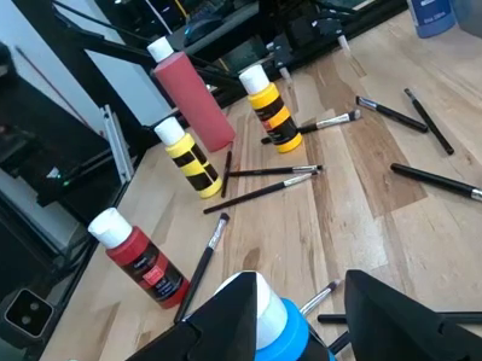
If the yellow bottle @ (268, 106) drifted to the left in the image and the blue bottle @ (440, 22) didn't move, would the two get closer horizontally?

no

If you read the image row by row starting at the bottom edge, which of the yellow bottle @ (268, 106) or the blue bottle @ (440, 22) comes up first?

the yellow bottle

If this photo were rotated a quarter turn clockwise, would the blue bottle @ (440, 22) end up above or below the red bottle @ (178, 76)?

below

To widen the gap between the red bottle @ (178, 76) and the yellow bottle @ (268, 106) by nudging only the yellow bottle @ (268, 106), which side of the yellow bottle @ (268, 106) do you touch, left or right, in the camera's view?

left

